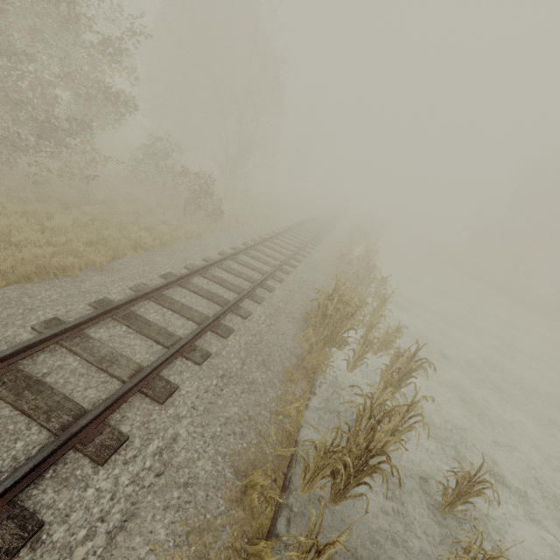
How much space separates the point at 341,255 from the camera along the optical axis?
15.0 metres

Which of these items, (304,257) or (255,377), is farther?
(304,257)

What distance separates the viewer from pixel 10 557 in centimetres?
232

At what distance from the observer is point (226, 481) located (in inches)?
142

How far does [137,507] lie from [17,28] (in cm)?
1303

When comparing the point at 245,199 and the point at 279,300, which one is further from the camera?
the point at 245,199

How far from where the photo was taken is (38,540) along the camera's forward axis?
8.14 feet

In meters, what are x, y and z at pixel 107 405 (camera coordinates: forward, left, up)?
(3.52, 2.17, -1.58)

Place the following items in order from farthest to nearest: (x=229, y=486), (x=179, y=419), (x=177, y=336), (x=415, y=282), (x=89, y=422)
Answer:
1. (x=415, y=282)
2. (x=177, y=336)
3. (x=179, y=419)
4. (x=229, y=486)
5. (x=89, y=422)

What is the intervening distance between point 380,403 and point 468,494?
6.08 feet

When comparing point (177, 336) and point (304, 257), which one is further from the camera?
point (304, 257)

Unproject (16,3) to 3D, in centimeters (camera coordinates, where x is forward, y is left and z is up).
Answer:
(864, 814, 855)

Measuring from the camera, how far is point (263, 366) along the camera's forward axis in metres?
5.74

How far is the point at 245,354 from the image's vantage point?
5.81 meters

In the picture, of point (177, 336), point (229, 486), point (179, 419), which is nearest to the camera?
point (229, 486)

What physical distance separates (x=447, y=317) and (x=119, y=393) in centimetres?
1696

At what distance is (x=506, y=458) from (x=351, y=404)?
4.18m

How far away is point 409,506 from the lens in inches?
192

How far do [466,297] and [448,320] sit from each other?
9078 mm

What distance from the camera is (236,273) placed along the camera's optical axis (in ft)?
28.9

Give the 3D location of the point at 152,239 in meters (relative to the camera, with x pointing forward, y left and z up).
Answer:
(9.80, 4.45, 1.42)

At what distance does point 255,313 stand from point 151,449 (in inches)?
157
